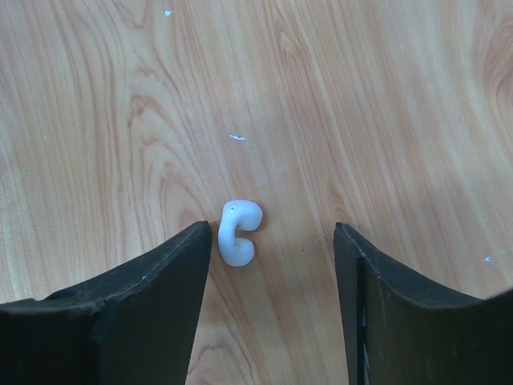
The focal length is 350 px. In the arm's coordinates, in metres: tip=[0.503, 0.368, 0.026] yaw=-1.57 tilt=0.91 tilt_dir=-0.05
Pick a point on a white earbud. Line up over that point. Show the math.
White earbud: pixel (242, 212)
Where the gripper would land: (268, 231)
Error right in the image: about -0.012 m
Error up in the image: about 0.008 m
Image right, in the arm's axes = (cos(yaw), sin(yaw)) = (cos(-1.57), sin(-1.57)) = (0.001, -1.000)
Image up, in the arm's axes = (-sin(yaw), cos(yaw)) = (1.000, 0.001)
Move = error right * image right + error up * image up = -0.012 * (0.001, -1.000) + 0.008 * (1.000, 0.001) = (0.008, 0.012) m
New position = tip + move = (0.503, 0.368) + (0.008, 0.012) = (0.511, 0.380) m
Length of the move = sqrt(0.008^2 + 0.012^2) = 0.014 m
Lined up already (within 0.02 m)? 0.014 < 0.02, so yes
